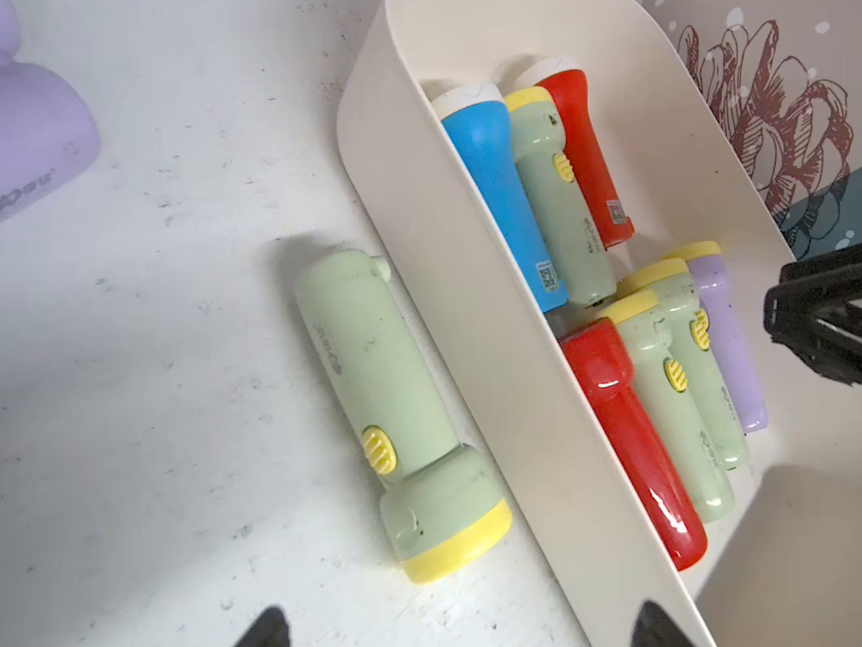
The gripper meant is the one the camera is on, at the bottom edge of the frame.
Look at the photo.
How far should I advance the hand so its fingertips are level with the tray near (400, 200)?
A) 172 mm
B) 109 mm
A
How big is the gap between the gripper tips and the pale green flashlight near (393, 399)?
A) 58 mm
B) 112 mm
B
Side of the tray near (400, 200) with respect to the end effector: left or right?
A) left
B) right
A
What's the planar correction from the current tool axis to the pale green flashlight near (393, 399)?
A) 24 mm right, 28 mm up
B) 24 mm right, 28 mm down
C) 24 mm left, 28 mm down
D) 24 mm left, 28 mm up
C
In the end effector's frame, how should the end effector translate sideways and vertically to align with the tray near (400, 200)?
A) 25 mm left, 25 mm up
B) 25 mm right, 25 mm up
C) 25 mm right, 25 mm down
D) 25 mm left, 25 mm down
A
